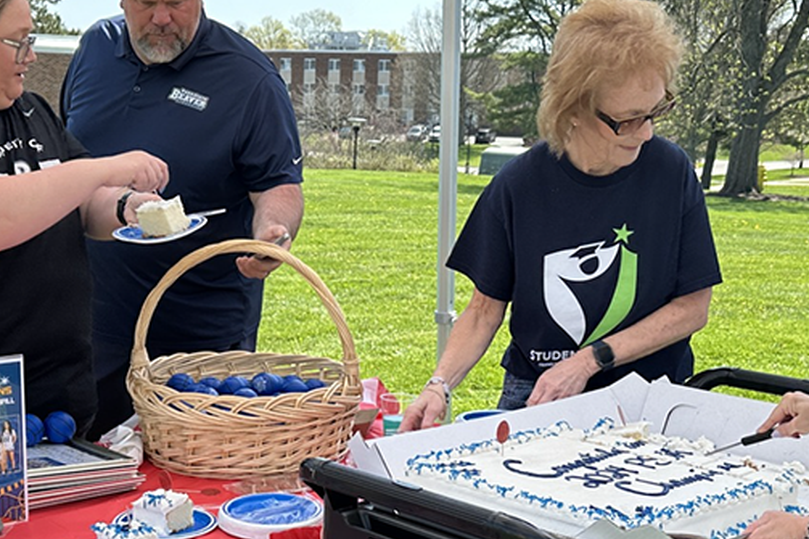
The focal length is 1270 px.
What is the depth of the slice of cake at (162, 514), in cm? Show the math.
Endpoints: (131, 509), (194, 509)
Physical span ≈ 9.9 cm
Apparent span = 194 - 131 = 63 px
Depth = focal length * physical span / apparent span = 1270 * 9.9 / 63 = 199.6 cm
